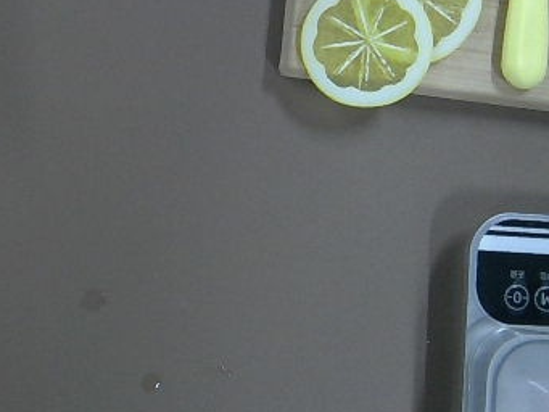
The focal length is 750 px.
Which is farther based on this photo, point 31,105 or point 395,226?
point 395,226

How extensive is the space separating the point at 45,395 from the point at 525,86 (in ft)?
0.854

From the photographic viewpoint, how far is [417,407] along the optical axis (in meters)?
0.368

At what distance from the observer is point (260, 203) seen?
35.3 centimetres

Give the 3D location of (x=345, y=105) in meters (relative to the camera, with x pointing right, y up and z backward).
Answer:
(0.033, 0.048, -0.363)

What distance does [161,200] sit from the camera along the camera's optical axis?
342mm

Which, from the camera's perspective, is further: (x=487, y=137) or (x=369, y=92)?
(x=487, y=137)

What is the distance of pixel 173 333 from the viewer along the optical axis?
13.48 inches

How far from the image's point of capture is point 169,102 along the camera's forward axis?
0.344m

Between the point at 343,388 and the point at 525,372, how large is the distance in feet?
0.262

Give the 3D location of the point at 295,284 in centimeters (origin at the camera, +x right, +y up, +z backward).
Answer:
(1.0, -3.7, -35.6)

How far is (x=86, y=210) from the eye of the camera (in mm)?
334

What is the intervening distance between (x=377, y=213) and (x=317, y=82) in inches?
2.79

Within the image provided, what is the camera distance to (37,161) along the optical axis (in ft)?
1.081

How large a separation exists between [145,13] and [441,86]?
0.463 ft

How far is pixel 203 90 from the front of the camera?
1.140 feet

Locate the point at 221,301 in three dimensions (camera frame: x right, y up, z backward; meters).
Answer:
(-0.025, -0.044, -0.348)

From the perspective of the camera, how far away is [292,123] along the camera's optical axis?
0.357m

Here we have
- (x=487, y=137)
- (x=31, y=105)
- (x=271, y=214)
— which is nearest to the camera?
(x=31, y=105)

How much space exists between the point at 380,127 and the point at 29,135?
0.542 feet

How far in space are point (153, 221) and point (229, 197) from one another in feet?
0.122

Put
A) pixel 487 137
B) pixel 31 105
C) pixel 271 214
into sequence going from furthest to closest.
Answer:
pixel 487 137, pixel 271 214, pixel 31 105
